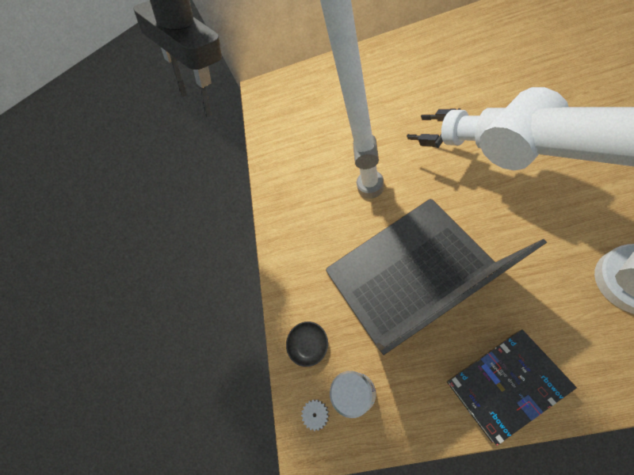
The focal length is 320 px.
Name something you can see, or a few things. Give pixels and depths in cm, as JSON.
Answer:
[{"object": "gear", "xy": [311, 416], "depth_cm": 64.1}, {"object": "bowl", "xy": [307, 343], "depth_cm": 71.3}, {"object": "book", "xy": [510, 386], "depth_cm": 57.4}, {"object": "laptop", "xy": [414, 274], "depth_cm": 71.3}]

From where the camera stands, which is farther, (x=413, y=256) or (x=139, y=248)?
(x=139, y=248)

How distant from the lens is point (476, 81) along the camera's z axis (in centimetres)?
90.6

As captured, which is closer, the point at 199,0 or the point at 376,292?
the point at 376,292

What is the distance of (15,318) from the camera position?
1841 millimetres

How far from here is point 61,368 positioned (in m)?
1.641

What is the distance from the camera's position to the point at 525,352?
0.590m

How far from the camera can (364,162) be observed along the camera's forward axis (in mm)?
701

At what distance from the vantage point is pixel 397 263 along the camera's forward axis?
73.2cm

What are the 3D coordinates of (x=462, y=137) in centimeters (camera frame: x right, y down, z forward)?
(30.2, -20.8, 67.2)

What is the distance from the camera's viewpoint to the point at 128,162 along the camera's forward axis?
7.103 ft

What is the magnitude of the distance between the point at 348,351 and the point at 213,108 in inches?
79.67

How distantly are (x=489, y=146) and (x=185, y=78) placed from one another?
243.0 cm

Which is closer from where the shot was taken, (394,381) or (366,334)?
(394,381)

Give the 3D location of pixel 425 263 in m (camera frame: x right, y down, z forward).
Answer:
(0.242, 0.057, 0.718)

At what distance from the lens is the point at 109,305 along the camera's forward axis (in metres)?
1.732

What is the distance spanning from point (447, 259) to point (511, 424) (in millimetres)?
318

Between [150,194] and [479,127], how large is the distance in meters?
1.921
